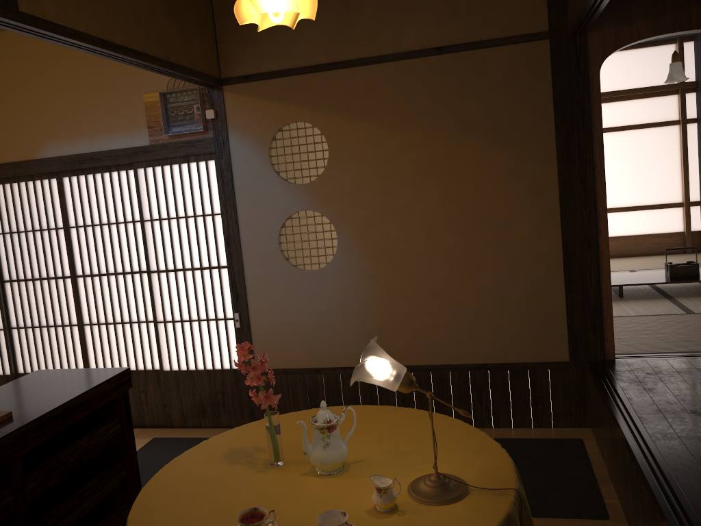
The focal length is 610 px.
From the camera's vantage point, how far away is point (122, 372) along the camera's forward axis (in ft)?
8.80

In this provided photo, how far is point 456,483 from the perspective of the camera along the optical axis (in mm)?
1941

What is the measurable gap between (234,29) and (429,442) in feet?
9.98

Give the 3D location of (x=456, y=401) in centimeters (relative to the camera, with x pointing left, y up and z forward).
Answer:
(-71, -104, 405)

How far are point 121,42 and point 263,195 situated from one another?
56.6 inches

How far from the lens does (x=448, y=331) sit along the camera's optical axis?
402 centimetres

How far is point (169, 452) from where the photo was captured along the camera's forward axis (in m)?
4.13

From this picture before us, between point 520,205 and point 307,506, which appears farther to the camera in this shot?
point 520,205

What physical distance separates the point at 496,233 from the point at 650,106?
29.9ft

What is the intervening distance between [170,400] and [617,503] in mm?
3103

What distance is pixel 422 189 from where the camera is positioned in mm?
3942

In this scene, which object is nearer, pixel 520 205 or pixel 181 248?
pixel 520 205

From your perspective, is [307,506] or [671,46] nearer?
[307,506]

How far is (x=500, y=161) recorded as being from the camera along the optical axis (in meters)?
3.81

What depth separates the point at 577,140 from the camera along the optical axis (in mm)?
3689

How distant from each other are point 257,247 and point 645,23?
280cm

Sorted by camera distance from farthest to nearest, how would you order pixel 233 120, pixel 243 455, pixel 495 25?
1. pixel 233 120
2. pixel 495 25
3. pixel 243 455

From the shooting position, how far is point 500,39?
372 cm

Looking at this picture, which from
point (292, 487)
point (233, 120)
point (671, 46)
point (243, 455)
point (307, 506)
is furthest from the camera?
point (671, 46)

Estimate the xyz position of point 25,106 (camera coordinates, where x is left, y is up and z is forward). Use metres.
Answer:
(2.42, 1.04, 4.53)

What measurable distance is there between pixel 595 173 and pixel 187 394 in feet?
10.6

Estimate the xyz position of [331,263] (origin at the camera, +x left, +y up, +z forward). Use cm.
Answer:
(13, -12, 414)

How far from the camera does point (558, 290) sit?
12.6ft
